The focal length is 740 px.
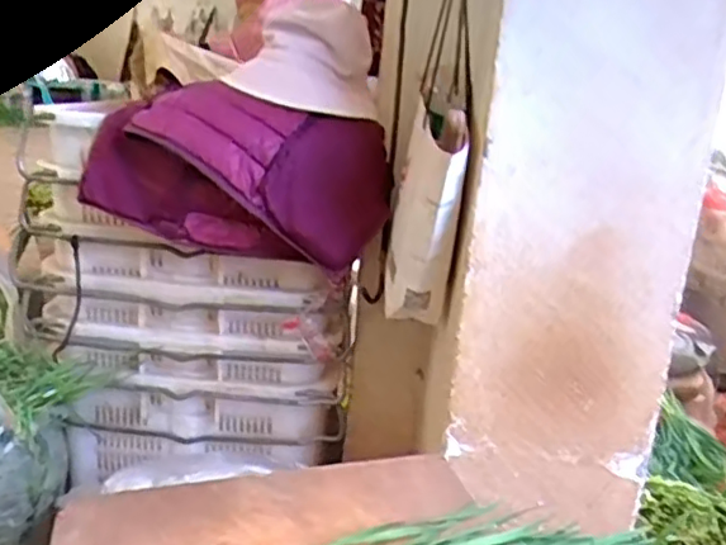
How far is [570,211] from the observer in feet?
3.050

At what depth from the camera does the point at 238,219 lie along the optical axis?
3.439 feet

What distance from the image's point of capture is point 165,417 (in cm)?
121.2

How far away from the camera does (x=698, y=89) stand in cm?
90.8

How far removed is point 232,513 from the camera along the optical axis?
30.59 inches

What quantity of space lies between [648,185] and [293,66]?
53.0cm

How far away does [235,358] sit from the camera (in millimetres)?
1180

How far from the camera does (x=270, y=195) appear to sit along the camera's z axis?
98.8cm

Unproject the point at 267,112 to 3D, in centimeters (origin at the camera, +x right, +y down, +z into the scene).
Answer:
(-13.3, -22.4, 103.1)

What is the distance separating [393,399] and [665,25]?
0.804m

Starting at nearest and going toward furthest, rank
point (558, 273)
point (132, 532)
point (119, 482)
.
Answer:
point (132, 532)
point (558, 273)
point (119, 482)

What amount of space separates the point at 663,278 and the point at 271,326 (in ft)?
1.874

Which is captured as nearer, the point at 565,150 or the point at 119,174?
the point at 565,150

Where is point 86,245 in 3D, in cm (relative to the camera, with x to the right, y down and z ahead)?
(-41.7, -4.1, 111.6)

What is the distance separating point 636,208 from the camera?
935mm

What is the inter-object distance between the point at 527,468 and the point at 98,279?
69.4cm

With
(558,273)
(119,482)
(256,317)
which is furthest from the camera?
(256,317)

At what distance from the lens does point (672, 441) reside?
1757 mm

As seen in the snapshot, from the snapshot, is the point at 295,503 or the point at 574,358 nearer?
the point at 295,503

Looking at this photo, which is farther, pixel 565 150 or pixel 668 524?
pixel 668 524

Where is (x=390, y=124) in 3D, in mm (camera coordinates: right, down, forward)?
(42, -220, 1102)

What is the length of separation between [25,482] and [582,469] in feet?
2.598

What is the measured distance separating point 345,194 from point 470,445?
387mm
